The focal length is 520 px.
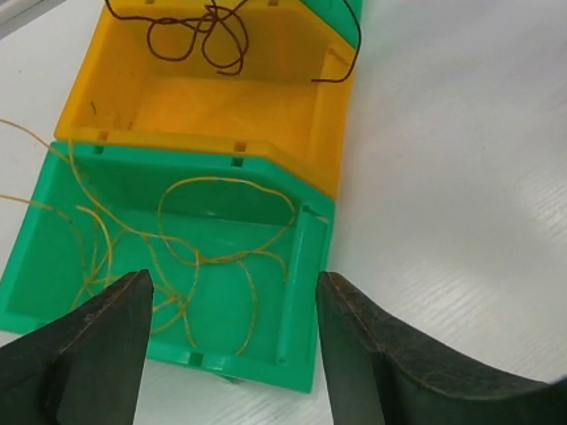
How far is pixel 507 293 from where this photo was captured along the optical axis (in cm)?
32.9

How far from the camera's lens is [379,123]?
15.29 inches

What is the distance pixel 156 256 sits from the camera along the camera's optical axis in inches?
14.11

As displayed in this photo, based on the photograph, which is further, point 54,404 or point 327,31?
point 327,31

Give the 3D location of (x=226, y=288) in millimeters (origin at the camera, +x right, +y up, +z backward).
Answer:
(-39, -51, -345)

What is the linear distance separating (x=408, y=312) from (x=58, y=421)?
278 millimetres

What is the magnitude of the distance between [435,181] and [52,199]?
0.253m

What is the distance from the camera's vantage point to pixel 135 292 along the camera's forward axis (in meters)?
0.130

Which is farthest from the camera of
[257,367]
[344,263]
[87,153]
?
[344,263]

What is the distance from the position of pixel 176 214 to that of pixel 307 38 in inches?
6.05

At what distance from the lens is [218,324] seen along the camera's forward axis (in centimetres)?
33.5

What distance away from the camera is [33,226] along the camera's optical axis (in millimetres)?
292

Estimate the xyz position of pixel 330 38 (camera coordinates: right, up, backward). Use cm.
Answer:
(3.2, 11.9, -36.0)

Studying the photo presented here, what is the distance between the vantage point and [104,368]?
0.103 metres

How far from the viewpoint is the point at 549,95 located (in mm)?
384

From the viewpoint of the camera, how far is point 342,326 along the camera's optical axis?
0.370ft

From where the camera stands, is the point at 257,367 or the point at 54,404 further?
the point at 257,367

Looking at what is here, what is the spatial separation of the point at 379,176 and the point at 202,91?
0.510 feet

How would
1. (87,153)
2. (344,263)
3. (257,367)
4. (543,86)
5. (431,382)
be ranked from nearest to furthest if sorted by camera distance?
(431,382)
(257,367)
(87,153)
(344,263)
(543,86)

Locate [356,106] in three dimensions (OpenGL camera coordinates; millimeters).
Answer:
(55, 80, -396)

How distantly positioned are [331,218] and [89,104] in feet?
0.578

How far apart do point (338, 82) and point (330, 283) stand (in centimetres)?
25.1
